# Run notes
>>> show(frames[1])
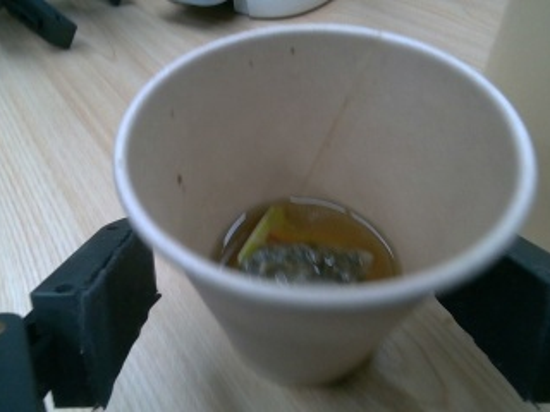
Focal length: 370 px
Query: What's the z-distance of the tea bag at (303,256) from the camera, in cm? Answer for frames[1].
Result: Relative to the camera, the tea bag at (303,256) sits at a depth of 10.7 centimeters.
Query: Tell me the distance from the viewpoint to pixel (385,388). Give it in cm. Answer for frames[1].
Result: Pixel (385,388) lies at roughly 11.6 centimeters from the camera.
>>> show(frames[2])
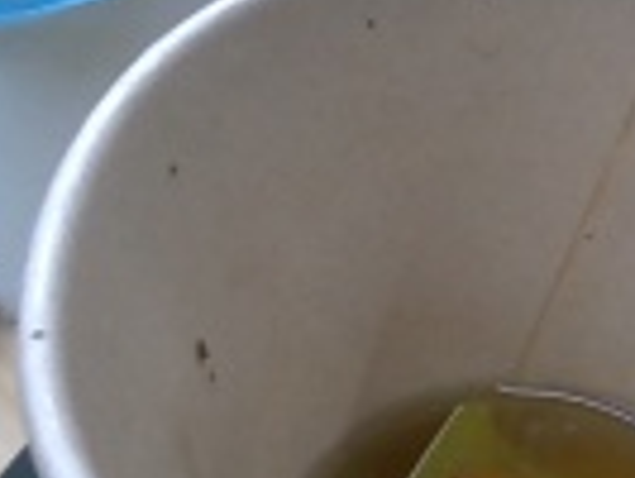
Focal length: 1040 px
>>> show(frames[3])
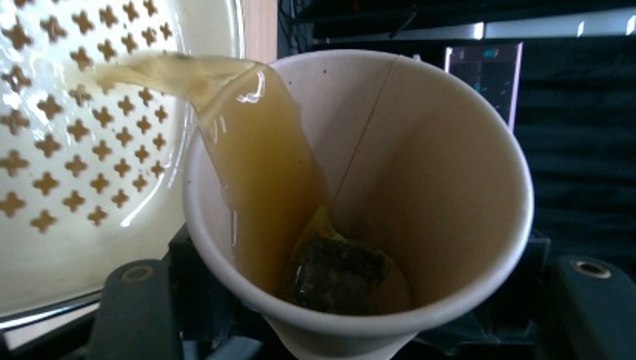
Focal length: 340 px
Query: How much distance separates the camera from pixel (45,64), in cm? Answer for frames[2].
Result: Looking through the camera, pixel (45,64) is about 32.5 centimeters away.
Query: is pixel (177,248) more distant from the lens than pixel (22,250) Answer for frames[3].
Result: no
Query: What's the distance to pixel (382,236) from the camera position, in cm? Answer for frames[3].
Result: From where the picture was taken, pixel (382,236) is about 13.7 centimeters away.
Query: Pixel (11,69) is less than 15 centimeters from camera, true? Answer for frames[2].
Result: no
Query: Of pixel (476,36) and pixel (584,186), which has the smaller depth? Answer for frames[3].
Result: Comparing pixel (476,36) and pixel (584,186), the smaller distance from the camera belongs to pixel (476,36).
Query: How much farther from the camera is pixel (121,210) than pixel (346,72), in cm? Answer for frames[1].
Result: Along the optical axis, pixel (121,210) lies beyond pixel (346,72) by 7.5 centimeters.
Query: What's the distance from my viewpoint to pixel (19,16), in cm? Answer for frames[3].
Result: In camera coordinates, pixel (19,16) has a depth of 10.0 centimeters.
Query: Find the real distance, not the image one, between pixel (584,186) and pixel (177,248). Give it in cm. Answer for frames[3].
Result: Straight-line distance, pixel (584,186) to pixel (177,248): 261.5 centimeters.
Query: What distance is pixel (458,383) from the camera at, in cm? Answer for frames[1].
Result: The estimated depth of pixel (458,383) from the camera is 11.6 centimeters.
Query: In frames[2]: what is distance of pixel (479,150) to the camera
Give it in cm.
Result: Pixel (479,150) sits 10.8 centimeters from the camera.
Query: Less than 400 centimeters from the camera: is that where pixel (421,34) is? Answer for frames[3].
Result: yes
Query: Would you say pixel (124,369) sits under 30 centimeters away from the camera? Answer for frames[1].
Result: yes
